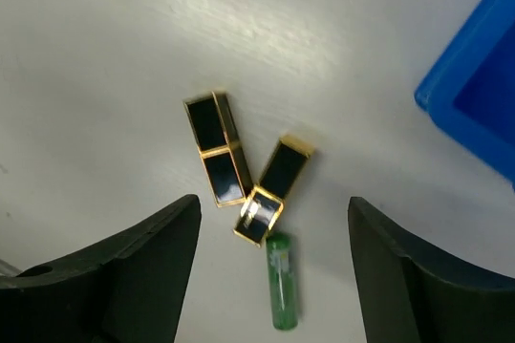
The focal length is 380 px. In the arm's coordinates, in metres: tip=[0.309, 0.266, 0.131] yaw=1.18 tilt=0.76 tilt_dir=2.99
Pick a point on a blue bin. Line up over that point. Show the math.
Blue bin: pixel (503, 91)
Going straight down, the gripper lands at: (314, 162)
Offset right in the picture ≈ 0.114 m
Offset up in the picture ≈ 0.048 m
Picture right, in the arm's axes = (cos(yaw), sin(yaw)) = (cos(1.18), sin(1.18)) = (0.381, 0.925)
Picture up, in the arm's axes = (-sin(yaw), cos(yaw)) = (-0.925, 0.381)
Move = offset right * picture right + offset up * picture up = 0.114 * (0.381, 0.925) + 0.048 * (-0.925, 0.381) = (-0.001, 0.124) m
New position = tip + move = (0.309, 0.266) + (-0.001, 0.124) = (0.308, 0.390) m
Length of the move = sqrt((-0.001)^2 + 0.124^2) = 0.124 m
Lined up before the move (within 0.02 m)? 0.124 >= 0.02, so no
